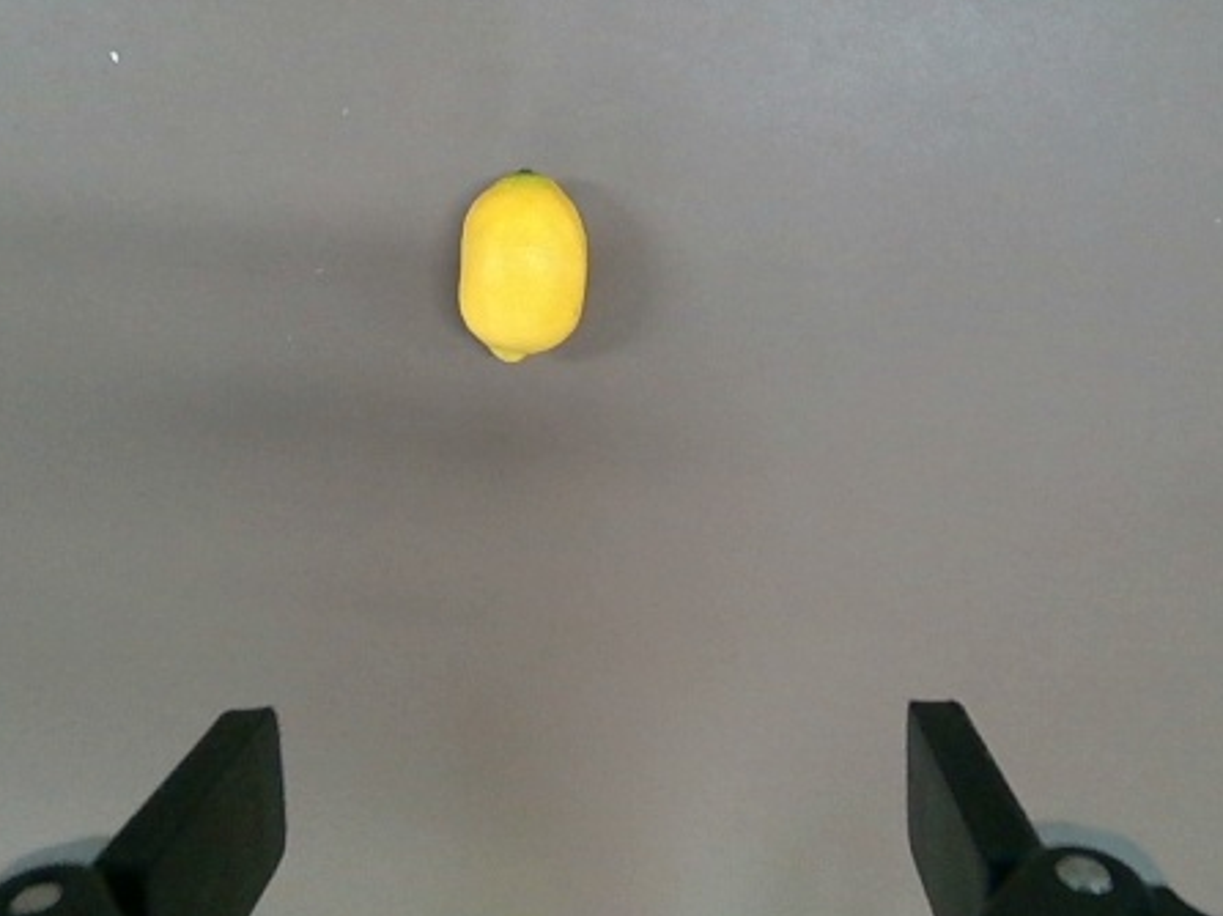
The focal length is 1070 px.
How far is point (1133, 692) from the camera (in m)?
0.59
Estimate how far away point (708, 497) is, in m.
0.57
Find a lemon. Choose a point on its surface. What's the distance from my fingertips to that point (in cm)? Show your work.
Where the fingertips would meet: pixel (595, 722), depth ≈ 16.4 cm
Lemon: pixel (522, 283), depth ≈ 50.0 cm
Ahead = object depth - fingertip depth = 50.0 - 16.4 = 33.6 cm
Right of the fingertips ≈ -5.6 cm
Down from the fingertips ≈ -8.4 cm
Straight-line distance = √(ahead² + right² + down²) = √(33.6² + (-5.6)² + (-8.4)²) = 35.1 cm
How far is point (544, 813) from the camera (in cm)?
61.9
